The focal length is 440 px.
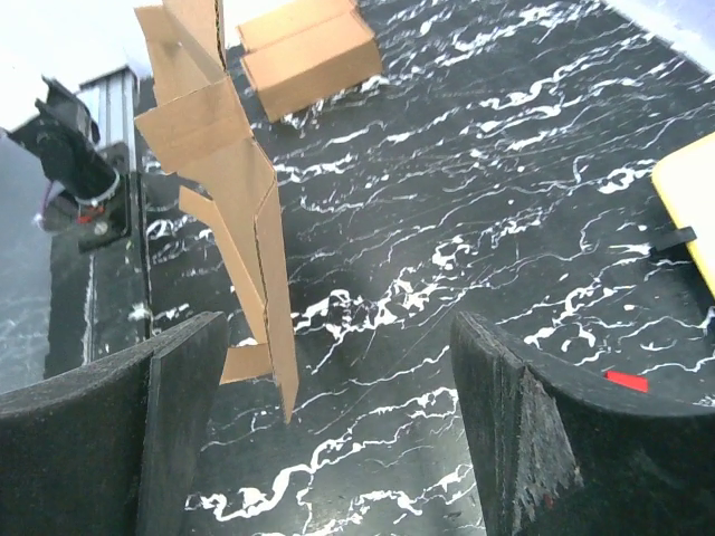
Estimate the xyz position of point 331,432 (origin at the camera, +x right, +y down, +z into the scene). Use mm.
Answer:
(-24, 139, 381)

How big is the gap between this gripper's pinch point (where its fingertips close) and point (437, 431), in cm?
25.5

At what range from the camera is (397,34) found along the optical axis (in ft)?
2.215

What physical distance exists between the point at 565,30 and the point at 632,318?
0.436 metres

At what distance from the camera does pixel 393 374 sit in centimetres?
39.6

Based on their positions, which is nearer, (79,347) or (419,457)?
(419,457)

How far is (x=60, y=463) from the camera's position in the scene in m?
0.063

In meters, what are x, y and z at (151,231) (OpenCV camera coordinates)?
(-0.263, -0.051, 0.556)

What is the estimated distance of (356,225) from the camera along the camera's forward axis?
0.495m

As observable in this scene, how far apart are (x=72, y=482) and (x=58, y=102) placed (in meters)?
0.587

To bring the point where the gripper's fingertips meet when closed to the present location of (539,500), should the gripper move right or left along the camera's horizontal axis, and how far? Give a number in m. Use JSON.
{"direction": "right", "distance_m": 0.040}

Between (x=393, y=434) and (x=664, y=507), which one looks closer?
(x=664, y=507)

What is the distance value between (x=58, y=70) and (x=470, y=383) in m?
0.919

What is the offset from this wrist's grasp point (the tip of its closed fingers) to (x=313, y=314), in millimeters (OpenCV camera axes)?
(-37, 26, 296)

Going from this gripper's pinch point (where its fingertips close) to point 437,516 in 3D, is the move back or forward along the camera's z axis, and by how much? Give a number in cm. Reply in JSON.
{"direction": "forward", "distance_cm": 18.3}

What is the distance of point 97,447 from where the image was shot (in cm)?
7.2

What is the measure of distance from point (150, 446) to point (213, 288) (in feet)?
1.365

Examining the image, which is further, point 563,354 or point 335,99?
point 335,99

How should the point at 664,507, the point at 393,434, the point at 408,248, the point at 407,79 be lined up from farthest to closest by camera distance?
1. the point at 407,79
2. the point at 408,248
3. the point at 393,434
4. the point at 664,507

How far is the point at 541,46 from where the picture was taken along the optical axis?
23.36 inches

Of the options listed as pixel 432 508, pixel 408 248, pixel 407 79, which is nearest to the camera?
pixel 432 508

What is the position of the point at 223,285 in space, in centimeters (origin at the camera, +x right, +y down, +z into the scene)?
(-14.9, 1.5, 48.7)

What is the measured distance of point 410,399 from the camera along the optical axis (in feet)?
1.253

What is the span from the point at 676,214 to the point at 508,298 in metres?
0.164

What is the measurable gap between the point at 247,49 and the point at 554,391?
0.697m

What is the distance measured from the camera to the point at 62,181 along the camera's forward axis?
55.4cm

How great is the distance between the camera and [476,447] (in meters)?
0.115
